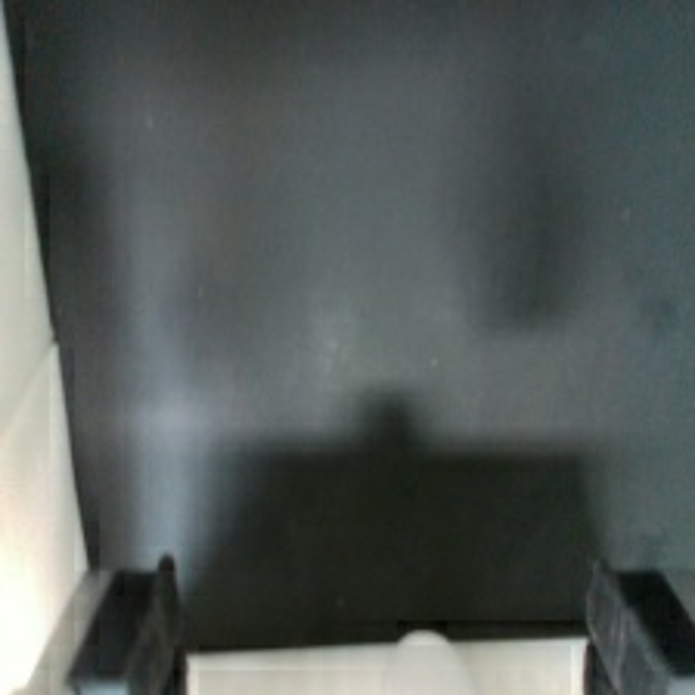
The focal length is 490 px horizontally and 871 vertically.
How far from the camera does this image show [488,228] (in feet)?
0.303

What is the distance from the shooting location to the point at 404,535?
0.111 meters

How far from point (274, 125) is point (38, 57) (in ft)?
0.122

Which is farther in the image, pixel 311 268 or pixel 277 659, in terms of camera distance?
pixel 277 659

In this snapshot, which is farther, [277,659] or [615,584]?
[277,659]

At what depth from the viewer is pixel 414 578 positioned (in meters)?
0.115

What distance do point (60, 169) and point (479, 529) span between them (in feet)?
0.305

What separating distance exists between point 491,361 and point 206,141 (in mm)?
60

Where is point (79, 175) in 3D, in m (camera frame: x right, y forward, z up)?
(-0.046, 0.083, 0.016)

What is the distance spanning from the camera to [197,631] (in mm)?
114

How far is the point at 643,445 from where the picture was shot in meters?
0.110

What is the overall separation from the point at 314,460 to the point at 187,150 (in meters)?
0.043

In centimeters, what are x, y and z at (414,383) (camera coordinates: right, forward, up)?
(1.3, 10.0, -0.5)

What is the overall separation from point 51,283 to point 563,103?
93 millimetres

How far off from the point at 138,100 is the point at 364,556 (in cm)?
7.0

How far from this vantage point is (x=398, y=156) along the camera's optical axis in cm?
8.7

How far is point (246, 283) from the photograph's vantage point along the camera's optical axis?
9.1 centimetres

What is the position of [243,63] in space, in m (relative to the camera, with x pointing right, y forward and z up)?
(-0.018, 0.080, 0.026)

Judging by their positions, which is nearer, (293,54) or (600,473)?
(293,54)

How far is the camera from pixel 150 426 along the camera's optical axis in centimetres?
9.8

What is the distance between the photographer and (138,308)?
91mm
